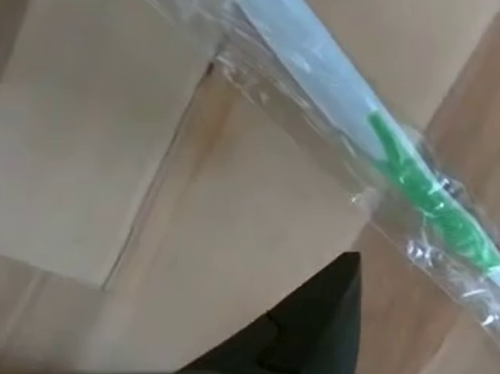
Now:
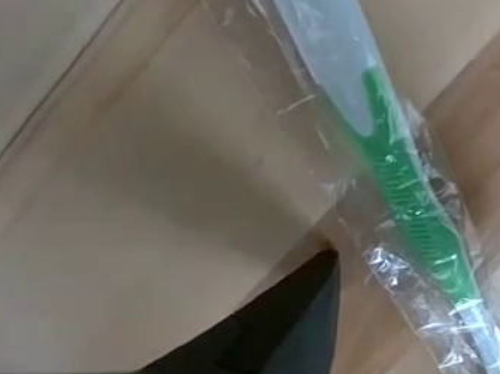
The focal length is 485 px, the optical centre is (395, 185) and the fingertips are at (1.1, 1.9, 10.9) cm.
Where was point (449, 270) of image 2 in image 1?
[472, 248]
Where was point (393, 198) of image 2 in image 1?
[414, 203]
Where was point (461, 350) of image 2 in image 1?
[499, 310]
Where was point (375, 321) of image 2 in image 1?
[424, 296]
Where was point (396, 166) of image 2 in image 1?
[410, 179]
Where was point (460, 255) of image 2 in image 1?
[479, 235]
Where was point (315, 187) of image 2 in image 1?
[354, 204]
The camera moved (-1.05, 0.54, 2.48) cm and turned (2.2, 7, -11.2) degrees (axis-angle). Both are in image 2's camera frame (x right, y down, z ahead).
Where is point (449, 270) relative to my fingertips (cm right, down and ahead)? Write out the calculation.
Same point in image 1: (472, 248)
Lens distortion: small
Corrected for the turn = (472, 248) rotated by (-2.2, -7, 11.2) degrees = (397, 274)
Disparity in x = 397 - 449 = -52 px
Pixels from centre = 397 - 395 = 2 px
Depth = (focal length * move right - pixels from centre * move ahead) / disparity = (485 * (-1.05) - 2 * 2.48) / (-52) = (-509.25 - 4.96) / (-52) = -514.21 / (-52) = 9.9 cm
Right of the camera = (x - centre x) * depth / focal length = (449 - 395) * 9.9 / 485 = 1.1 cm
Down from the camera = (y - centre y) * depth / focal length = (270 - 185) * 9.9 / 485 = 1.7 cm
From the fingertips = (right, down, depth) - fingertips = (1.1, 1.7, 9.9) - (1.1, 1.9, 10.9) = (0.0, -0.2, -1.0) cm
Would the fingertips close on that exact spot? yes
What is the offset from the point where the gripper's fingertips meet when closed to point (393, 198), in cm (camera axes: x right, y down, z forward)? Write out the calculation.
Same point in image 1: (414, 203)
Lens distortion: small
Corrected for the turn = (414, 203) rotated by (-2.2, -7, 11.2) degrees = (349, 219)
Disparity in x = 349 - 393 = -44 px
Pixels from centre = 349 - 395 = -46 px
Depth = (focal length * move right - pixels from centre * move ahead) / disparity = (485 * (-1.05) - (-46) * 2.48) / (-44) = (-509.25 - (-114.08)) / (-44) = -395.17 / (-44) = 9.0 cm
Right of the camera = (x - centre x) * depth / focal length = (393 - 395) * 9.0 / 485 = 0.0 cm
Down from the camera = (y - centre y) * depth / focal length = (198 - 185) * 9.0 / 485 = 0.2 cm
From the fingertips = (right, down, depth) - fingertips = (0.0, 0.2, 9.0) - (1.1, 1.9, 10.9) = (-1.1, -1.7, -1.9) cm
Would the fingertips close on that exact spot? no
